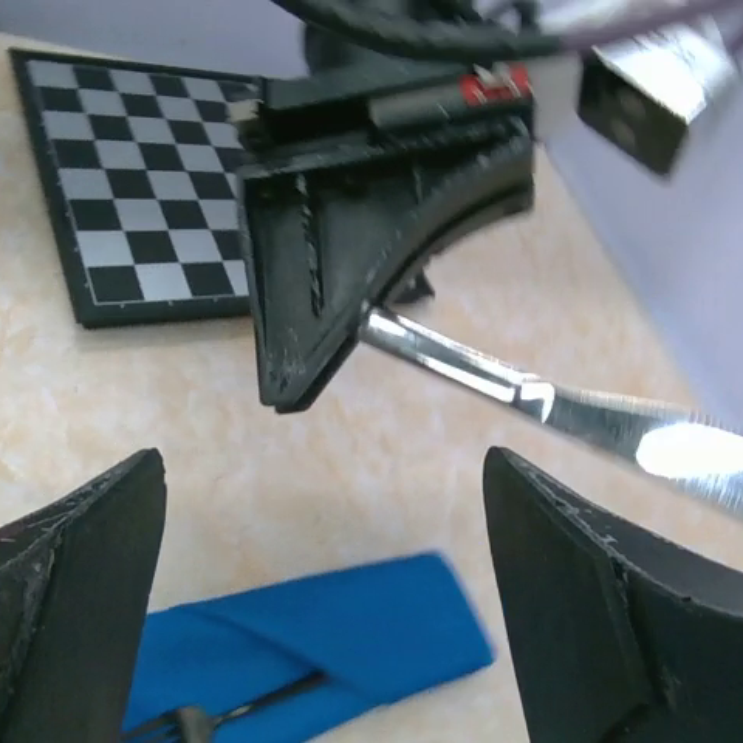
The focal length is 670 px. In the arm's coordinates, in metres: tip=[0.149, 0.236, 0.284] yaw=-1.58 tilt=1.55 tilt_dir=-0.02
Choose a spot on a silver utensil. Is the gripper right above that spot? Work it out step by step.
Silver utensil: at (663, 440)
Spot straight below the gripper: (135, 725)
Gap right in the picture ≈ 0.106 m
Gap up in the picture ≈ 0.031 m
Picture right, in the arm's axes = (cos(yaw), sin(yaw)) = (cos(-1.58), sin(-1.58)) = (-0.009, -1.000)
Picture up, in the arm's axes = (-sin(yaw), cos(yaw)) = (1.000, -0.009)
Move = gap right × picture right + gap up × picture up = 0.106 × (-0.009, -1.000) + 0.031 × (1.000, -0.009) = (0.030, -0.106) m
Goal = tip + move = (0.149, 0.236) + (0.030, -0.106) = (0.179, 0.130) m
Length of the move = √(0.030² + (-0.106)²) = 0.110 m
Lined up (within 0.02 m)? 0.110 ≥ 0.02, so no
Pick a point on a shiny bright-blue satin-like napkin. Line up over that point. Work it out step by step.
Shiny bright-blue satin-like napkin: at (372, 623)
Spot straight below the gripper: (135, 725)
Gap right in the picture ≈ 0.126 m
Gap up in the picture ≈ 0.061 m
Picture right, in the arm's axes = (cos(yaw), sin(yaw)) = (cos(-1.58), sin(-1.58)) = (-0.009, -1.000)
Picture up, in the arm's axes = (-sin(yaw), cos(yaw)) = (1.000, -0.009)
Move = gap right × picture right + gap up × picture up = 0.126 × (-0.009, -1.000) + 0.061 × (1.000, -0.009) = (0.060, -0.127) m
Goal = tip + move = (0.149, 0.236) + (0.060, -0.127) = (0.209, 0.109) m
Length of the move = √(0.060² + (-0.127)²) = 0.140 m
Already lined up (within 0.02 m)? 0.140 ≥ 0.02, so no
